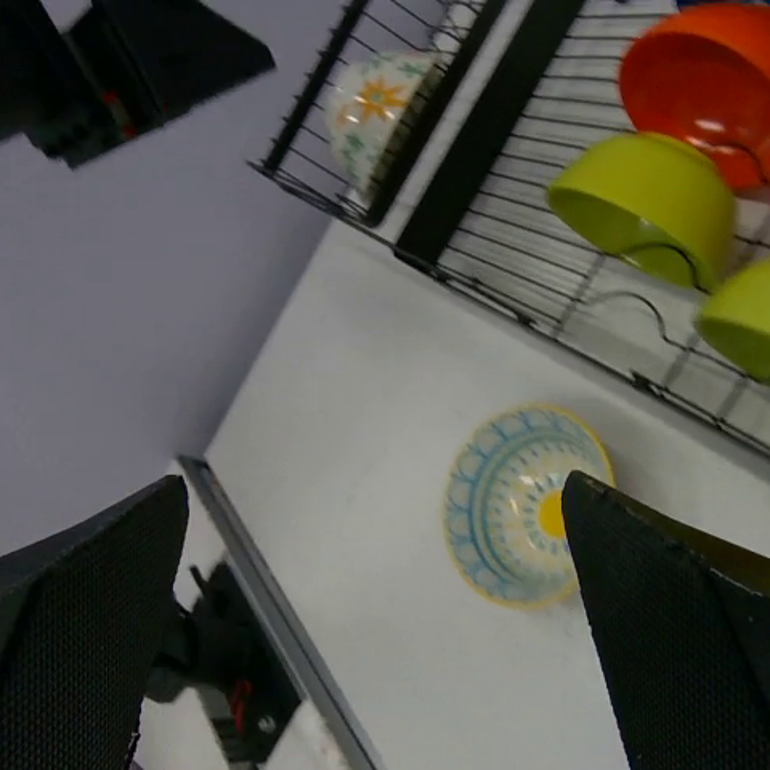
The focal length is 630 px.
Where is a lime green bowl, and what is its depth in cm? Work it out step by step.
Pixel: (645, 196)
Edges: (576, 161), (731, 241)
Apparent size = sqrt((731 - 576)**2 + (241 - 161)**2) = 174 px
Real size ~ 9.1 cm
Depth = focal length * real size / apparent size = 630 * 9.1 / 174 = 32.9 cm
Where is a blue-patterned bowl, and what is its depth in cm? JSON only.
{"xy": [502, 501], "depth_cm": 43.4}
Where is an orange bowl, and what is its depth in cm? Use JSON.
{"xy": [716, 79], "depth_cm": 34.1}
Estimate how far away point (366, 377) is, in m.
0.60
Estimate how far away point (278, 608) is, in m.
0.59
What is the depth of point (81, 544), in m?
0.10
